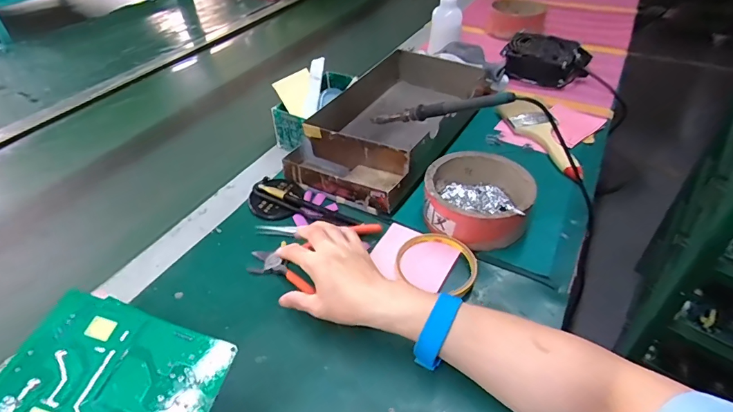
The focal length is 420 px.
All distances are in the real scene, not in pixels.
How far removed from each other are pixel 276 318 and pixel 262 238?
112mm

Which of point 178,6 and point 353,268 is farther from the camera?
point 178,6

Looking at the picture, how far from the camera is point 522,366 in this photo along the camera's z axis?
32.4 cm

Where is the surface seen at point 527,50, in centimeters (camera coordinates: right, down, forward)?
(28.9, -27.9, 76.0)

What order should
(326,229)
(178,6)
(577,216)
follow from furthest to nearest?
(178,6)
(577,216)
(326,229)

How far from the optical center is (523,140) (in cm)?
62.9

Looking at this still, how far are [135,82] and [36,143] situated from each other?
0.24 meters

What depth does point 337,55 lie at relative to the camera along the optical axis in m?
0.95

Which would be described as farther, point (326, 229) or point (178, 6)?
point (178, 6)

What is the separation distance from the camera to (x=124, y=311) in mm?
269

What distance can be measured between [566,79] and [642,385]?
0.56 m

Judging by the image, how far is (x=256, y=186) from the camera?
0.54 meters

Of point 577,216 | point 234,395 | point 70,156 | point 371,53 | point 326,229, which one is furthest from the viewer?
point 371,53

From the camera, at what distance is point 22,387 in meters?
0.23

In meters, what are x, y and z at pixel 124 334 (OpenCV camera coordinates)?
(-0.148, 0.079, 0.260)

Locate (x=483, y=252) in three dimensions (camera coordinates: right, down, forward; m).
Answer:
(0.130, 0.052, 0.472)

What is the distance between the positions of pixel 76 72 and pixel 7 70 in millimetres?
153

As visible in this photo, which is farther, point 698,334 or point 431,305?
point 698,334

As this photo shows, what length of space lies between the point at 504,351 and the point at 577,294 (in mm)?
1581

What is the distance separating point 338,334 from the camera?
1.318 ft

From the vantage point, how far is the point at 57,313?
0.26 meters

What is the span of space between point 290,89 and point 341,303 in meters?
0.37

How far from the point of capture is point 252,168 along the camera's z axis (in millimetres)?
606
